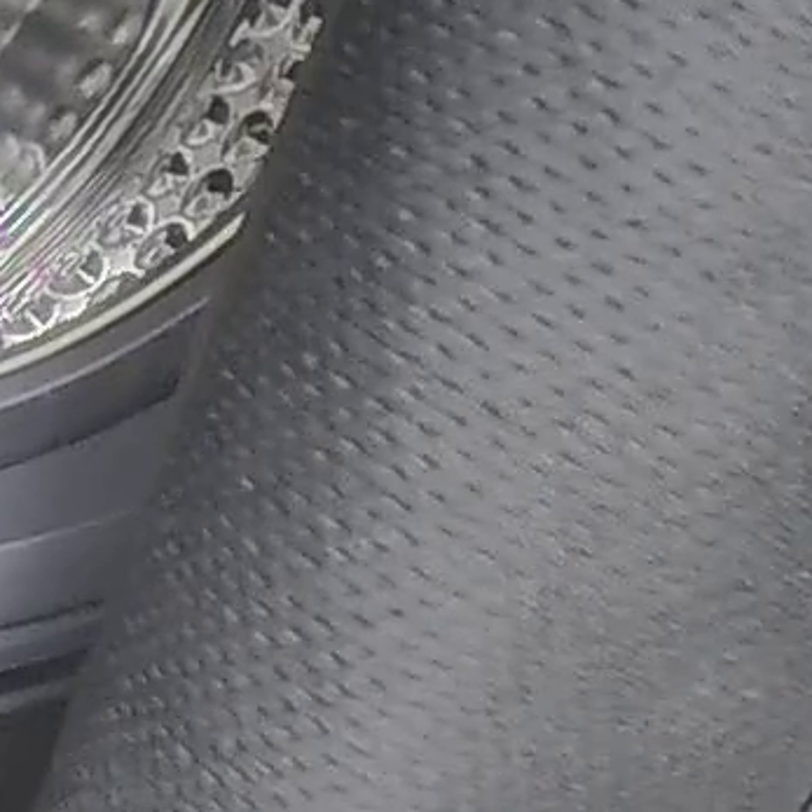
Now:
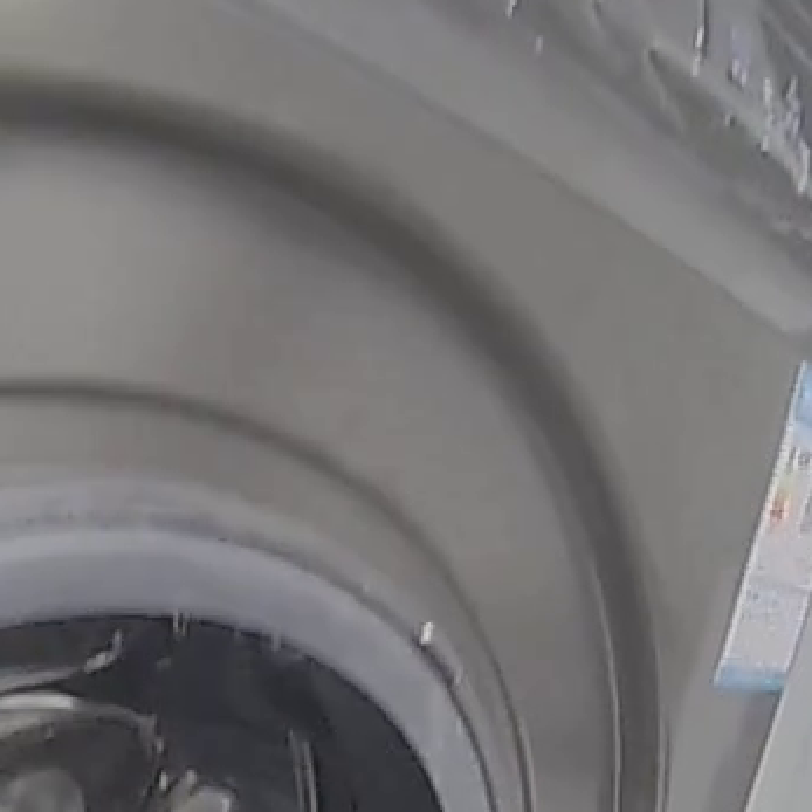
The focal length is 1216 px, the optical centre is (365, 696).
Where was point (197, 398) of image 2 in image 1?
out of view
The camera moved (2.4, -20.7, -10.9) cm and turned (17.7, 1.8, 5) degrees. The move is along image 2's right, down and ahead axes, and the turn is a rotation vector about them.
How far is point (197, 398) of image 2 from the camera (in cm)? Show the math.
Same point in image 1: out of view, so can't triangulate
Depth: about 22.9 cm
